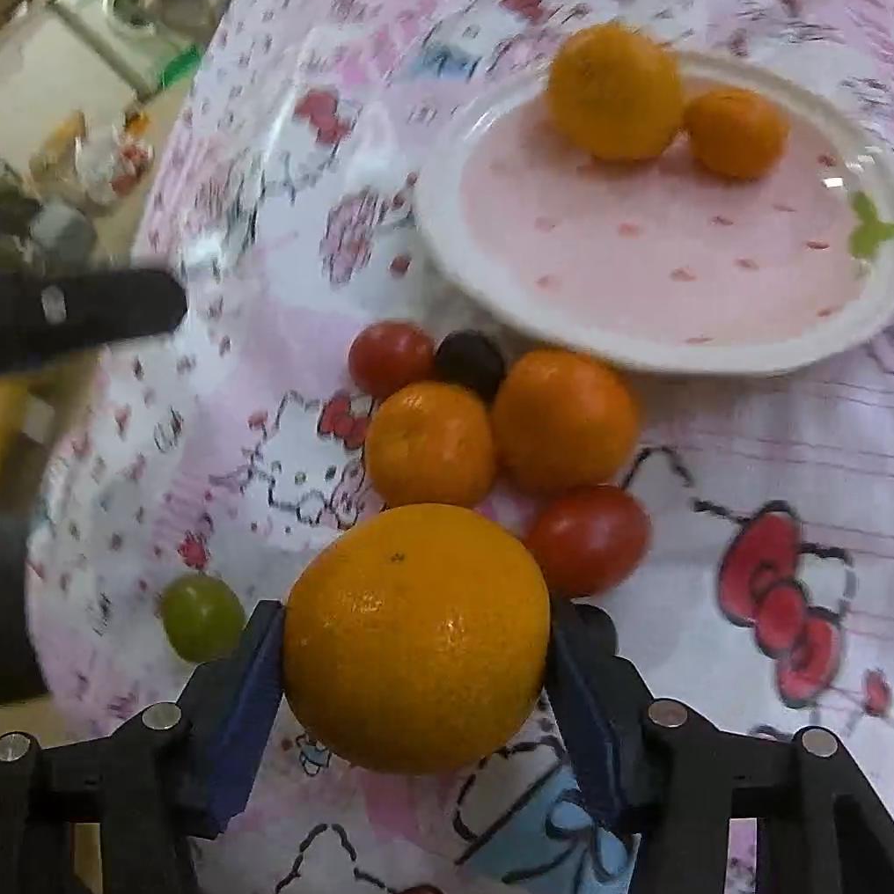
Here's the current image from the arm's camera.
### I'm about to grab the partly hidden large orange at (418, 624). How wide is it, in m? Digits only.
0.053

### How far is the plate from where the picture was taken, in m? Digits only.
0.174

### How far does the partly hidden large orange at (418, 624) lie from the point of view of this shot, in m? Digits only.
0.098

